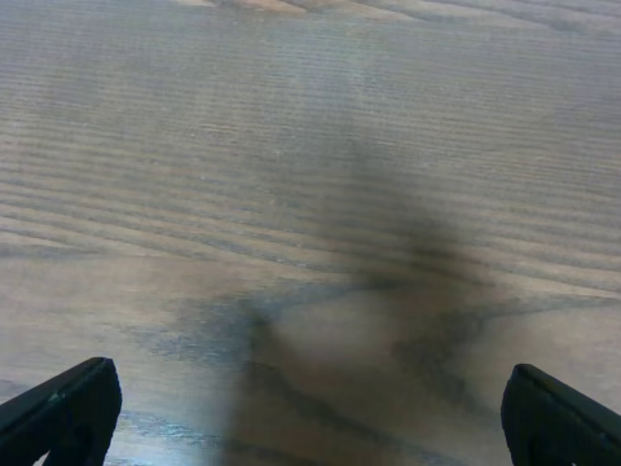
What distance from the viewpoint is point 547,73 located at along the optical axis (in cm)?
25.2

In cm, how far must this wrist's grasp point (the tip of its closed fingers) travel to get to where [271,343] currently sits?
9.2

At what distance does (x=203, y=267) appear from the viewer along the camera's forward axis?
19.9 centimetres

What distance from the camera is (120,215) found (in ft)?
0.692

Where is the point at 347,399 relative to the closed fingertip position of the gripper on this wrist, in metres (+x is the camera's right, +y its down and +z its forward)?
(0.017, 0.035, 0.080)

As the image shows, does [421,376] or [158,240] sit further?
[158,240]

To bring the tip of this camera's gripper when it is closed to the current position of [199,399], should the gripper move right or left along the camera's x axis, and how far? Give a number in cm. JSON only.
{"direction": "left", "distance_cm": 4.5}

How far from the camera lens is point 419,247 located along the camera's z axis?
204 mm

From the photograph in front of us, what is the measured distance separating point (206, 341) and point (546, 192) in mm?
184

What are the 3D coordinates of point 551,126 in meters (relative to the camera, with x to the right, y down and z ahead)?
(0.136, -0.060, 0.236)

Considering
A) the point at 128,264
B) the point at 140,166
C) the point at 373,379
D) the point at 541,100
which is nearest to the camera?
the point at 373,379

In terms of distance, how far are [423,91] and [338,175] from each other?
78mm

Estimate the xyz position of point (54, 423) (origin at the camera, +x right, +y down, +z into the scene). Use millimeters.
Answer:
(-45, 34, 73)

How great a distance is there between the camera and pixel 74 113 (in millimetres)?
238

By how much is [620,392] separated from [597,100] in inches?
6.45

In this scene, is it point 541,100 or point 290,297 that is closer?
point 290,297

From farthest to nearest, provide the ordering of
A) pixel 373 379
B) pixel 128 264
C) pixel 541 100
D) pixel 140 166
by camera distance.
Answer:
pixel 541 100 → pixel 140 166 → pixel 128 264 → pixel 373 379

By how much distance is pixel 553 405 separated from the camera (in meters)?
0.077

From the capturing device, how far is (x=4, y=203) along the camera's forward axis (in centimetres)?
21.4

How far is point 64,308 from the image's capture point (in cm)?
19.1

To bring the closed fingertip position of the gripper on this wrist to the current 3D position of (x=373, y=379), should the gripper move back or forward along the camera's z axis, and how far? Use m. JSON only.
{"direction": "forward", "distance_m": 0.083}

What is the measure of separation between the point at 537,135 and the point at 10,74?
0.311 m

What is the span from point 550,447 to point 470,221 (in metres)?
0.143

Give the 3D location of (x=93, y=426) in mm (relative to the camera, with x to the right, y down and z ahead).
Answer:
(-45, 40, 85)

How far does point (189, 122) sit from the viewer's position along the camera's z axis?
9.28 inches

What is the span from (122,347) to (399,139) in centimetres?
17.3
